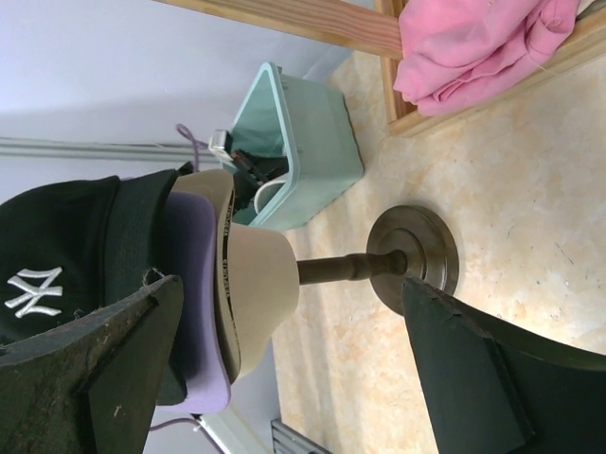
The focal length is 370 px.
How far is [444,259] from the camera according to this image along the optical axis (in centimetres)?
44.1

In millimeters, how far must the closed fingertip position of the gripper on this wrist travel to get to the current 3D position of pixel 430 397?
64

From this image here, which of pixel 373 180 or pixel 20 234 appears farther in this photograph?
pixel 373 180

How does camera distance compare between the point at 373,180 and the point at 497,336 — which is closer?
the point at 497,336

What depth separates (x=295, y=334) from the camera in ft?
2.731

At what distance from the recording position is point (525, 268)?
0.376 m

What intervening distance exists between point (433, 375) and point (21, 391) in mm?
105

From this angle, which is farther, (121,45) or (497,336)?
(121,45)

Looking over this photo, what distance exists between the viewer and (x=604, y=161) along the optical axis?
0.313m

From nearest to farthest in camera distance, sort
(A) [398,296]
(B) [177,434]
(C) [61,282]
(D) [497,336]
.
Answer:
(D) [497,336]
(C) [61,282]
(A) [398,296]
(B) [177,434]

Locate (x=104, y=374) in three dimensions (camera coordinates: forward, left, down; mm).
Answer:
(88, 48, 35)

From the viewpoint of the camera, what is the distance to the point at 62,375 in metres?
0.073

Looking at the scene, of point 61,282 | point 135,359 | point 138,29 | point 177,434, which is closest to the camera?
point 135,359

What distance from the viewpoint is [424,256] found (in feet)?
1.505

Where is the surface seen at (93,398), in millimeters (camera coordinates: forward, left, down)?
(84, 48, 39)

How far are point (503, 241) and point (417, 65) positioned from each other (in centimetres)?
20.6

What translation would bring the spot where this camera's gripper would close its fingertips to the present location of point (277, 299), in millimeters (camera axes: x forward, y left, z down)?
(195, 19, 44)

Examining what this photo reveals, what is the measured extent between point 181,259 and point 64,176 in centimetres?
81.5

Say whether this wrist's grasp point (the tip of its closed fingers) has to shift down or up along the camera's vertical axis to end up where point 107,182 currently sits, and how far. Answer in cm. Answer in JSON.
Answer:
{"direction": "up", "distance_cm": 5.9}

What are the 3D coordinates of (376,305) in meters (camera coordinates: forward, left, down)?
(0.583, -0.116, 0.118)

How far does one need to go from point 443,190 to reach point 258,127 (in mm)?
381

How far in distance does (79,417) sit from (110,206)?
221mm

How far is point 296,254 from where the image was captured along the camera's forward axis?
31.75 inches

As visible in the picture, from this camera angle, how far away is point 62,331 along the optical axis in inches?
3.54

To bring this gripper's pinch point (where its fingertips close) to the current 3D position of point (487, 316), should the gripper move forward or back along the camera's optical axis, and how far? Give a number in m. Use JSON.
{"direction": "back", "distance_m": 0.050}

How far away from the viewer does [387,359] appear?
568 mm

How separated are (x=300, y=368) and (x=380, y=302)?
1.110 feet
